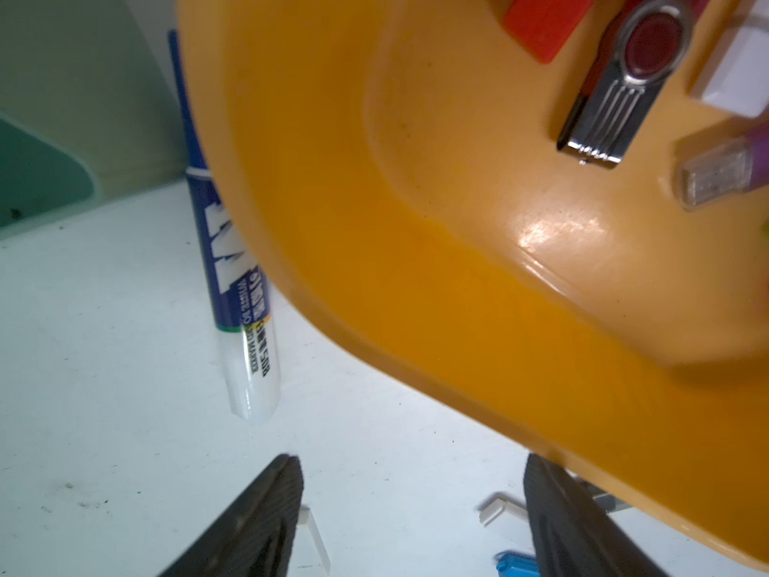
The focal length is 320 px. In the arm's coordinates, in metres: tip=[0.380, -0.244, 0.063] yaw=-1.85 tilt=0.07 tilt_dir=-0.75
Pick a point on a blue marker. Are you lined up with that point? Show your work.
Blue marker: pixel (237, 283)
Where the gripper would land: (415, 359)
Offset right in the picture ~ -0.061 m
Offset up in the picture ~ 0.041 m
Picture right, in the arm's axes = (cos(yaw), sin(yaw)) = (cos(-1.85), sin(-1.85)) = (-0.276, -0.961)
Picture up, in the arm's axes = (-sin(yaw), cos(yaw)) = (0.961, -0.276)
Move = offset right * picture right + offset up * picture up = -0.061 * (-0.276, -0.961) + 0.041 * (0.961, -0.276) = (0.056, 0.047) m
New position = tip + move = (0.380, -0.244) + (0.056, 0.047) = (0.436, -0.197) m
Distance to move = sqrt(0.056**2 + 0.047**2) = 0.073 m
Lined up (within 0.02 m)? 0.073 >= 0.02, so no
